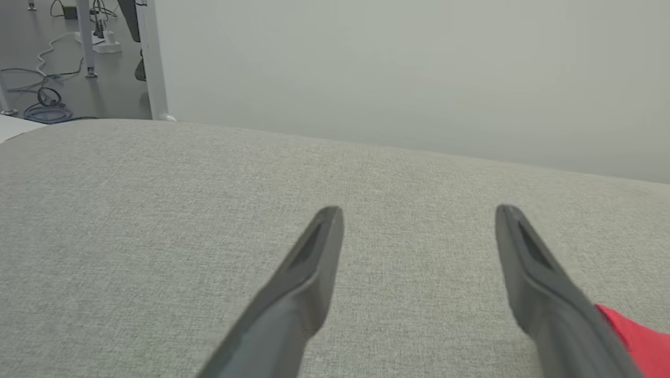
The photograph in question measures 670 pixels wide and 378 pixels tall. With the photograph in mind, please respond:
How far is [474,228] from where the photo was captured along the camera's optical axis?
0.318m

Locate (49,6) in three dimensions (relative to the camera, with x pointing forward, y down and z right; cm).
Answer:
(222.6, -95.3, -148.1)

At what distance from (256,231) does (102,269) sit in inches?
3.77

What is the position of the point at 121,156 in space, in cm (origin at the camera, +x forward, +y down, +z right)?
(38.6, -2.9, -19.2)

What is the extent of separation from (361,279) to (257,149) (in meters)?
0.207

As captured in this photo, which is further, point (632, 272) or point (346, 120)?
point (346, 120)

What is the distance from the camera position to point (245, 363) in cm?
6.5

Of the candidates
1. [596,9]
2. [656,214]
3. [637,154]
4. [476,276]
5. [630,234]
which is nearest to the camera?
[476,276]

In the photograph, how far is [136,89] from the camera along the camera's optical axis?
4.833 ft

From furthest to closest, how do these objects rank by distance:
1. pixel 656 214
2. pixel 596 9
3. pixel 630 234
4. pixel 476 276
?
pixel 596 9
pixel 656 214
pixel 630 234
pixel 476 276

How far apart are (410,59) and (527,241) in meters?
0.586

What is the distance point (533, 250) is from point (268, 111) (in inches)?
26.09

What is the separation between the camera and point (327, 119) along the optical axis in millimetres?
701

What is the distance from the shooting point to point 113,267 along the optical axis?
0.267 meters

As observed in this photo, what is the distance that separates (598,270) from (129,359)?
1.073 ft

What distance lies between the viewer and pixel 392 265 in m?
0.276

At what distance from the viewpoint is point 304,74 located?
2.175ft

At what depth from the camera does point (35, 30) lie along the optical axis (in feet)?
6.229

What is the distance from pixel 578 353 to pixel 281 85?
2.179ft

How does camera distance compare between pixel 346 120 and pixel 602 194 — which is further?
pixel 346 120

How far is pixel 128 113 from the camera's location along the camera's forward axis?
1.312m

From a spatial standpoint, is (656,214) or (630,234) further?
(656,214)

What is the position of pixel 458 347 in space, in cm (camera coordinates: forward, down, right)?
(22.3, 9.6, 7.4)
